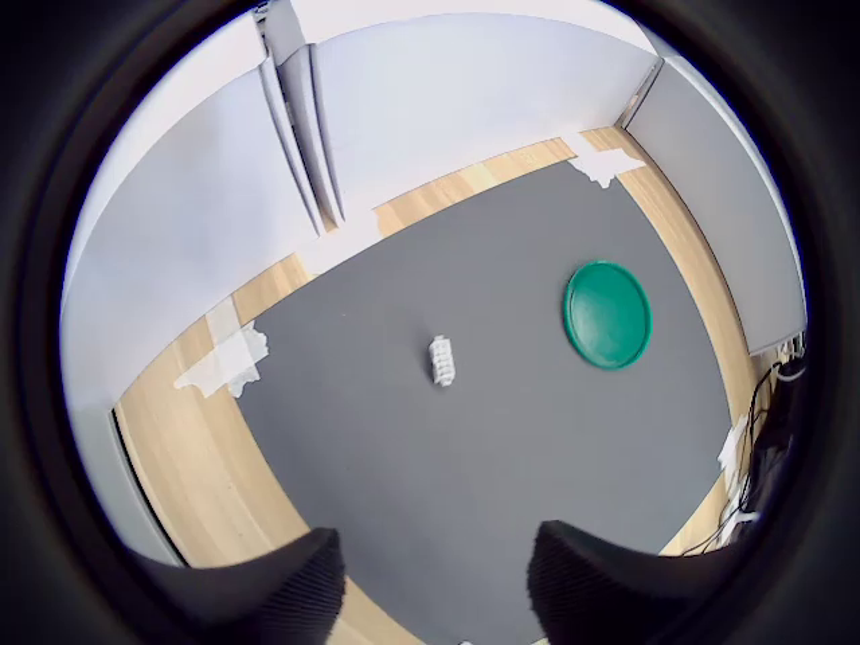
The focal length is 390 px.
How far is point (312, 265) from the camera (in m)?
0.265
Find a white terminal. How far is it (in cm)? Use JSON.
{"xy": [442, 360], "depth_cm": 23.4}
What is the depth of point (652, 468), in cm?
24.4
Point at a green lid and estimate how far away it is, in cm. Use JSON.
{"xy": [608, 313], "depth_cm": 26.7}
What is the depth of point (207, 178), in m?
0.131
